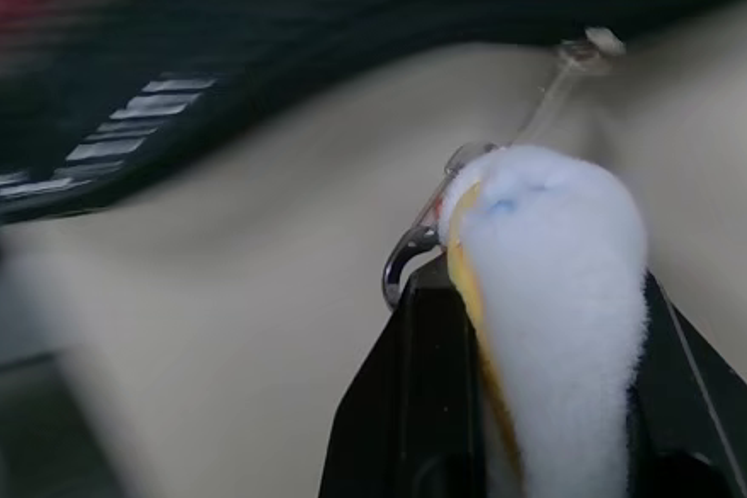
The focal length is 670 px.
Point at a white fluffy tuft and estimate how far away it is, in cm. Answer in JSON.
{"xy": [550, 294], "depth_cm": 6.4}
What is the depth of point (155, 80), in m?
0.131
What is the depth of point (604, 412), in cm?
6.1
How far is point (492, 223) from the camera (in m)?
0.070
